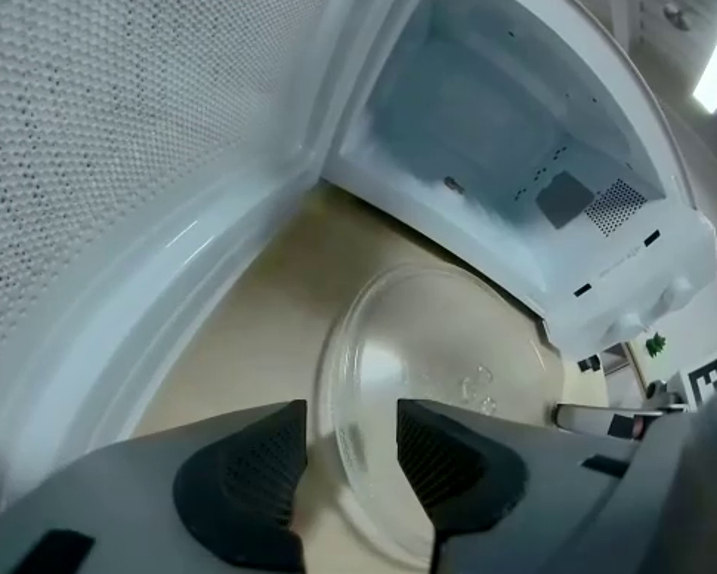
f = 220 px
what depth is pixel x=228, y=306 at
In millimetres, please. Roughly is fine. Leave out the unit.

121

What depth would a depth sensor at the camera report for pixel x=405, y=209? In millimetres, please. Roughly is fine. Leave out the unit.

211

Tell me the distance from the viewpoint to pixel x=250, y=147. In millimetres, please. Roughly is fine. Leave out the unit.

90

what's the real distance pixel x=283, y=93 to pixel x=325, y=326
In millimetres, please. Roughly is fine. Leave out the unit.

132

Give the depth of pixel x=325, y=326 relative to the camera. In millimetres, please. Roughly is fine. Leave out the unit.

143

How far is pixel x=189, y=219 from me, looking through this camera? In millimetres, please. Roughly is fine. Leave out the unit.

75

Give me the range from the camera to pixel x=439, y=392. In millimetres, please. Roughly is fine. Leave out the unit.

149

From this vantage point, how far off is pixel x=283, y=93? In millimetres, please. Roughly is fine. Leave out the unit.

85

